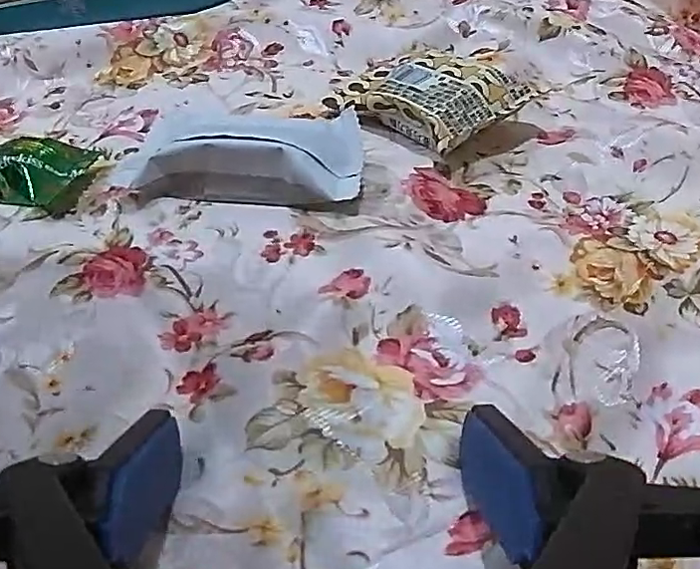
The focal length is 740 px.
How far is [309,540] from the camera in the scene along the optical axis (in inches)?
5.72

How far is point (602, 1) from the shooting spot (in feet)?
1.071

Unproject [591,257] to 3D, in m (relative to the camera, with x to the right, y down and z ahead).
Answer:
(0.070, -0.007, 0.206)

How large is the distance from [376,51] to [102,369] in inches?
7.40

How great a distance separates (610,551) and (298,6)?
0.327m

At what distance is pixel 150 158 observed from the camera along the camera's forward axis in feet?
0.736

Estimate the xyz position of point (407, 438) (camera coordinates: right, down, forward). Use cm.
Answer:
(1.3, 3.5, 16.5)

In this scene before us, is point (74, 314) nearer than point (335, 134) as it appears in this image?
Yes

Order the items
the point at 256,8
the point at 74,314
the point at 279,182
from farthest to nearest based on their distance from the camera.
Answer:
the point at 256,8
the point at 279,182
the point at 74,314

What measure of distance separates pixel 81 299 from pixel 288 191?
0.070 m

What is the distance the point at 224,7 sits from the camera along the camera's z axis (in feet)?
1.147

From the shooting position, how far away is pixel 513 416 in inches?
6.62

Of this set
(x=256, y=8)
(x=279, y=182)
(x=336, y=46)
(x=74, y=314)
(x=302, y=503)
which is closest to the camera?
(x=302, y=503)

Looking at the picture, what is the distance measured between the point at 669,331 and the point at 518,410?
0.050m

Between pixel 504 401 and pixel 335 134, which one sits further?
pixel 335 134

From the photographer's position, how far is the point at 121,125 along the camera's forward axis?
0.897ft

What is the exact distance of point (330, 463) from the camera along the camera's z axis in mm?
160

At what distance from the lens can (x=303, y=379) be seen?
17.7cm

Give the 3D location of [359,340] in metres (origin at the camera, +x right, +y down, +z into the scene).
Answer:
(0.003, 0.014, 0.188)

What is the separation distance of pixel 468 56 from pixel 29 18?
22.2cm

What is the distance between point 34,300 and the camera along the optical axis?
0.203 meters

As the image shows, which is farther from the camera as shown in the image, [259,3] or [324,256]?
[259,3]

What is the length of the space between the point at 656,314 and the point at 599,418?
0.041 metres
